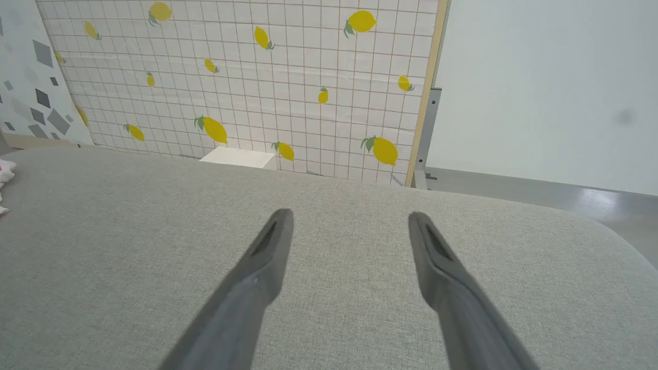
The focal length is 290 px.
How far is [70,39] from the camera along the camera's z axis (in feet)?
3.168

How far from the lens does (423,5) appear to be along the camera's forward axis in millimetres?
708

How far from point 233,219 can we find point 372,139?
0.634 metres

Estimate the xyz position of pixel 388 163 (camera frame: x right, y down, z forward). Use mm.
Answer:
(193, -69, 935)

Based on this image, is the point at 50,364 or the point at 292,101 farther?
the point at 292,101

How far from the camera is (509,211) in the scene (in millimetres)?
404

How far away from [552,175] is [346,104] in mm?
774

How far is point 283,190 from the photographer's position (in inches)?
16.61

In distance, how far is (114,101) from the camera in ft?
3.472

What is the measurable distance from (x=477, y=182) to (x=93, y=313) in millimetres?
1146

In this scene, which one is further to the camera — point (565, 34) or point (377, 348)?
point (565, 34)

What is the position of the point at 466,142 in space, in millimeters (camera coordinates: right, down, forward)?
(483, -151, 1014)

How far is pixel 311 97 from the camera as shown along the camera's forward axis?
0.887 meters

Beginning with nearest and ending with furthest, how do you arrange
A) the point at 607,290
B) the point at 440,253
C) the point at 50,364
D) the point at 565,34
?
the point at 440,253, the point at 50,364, the point at 607,290, the point at 565,34

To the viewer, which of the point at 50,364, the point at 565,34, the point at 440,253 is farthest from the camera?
the point at 565,34

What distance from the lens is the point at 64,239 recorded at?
319 millimetres

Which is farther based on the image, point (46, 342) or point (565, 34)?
point (565, 34)

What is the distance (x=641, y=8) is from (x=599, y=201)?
632mm

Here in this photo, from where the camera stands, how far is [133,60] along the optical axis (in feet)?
3.138

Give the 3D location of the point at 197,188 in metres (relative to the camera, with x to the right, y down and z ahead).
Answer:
(-0.183, 0.006, 0.416)

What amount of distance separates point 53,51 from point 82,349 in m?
1.232

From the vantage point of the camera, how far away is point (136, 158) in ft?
1.693

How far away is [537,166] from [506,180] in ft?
0.356
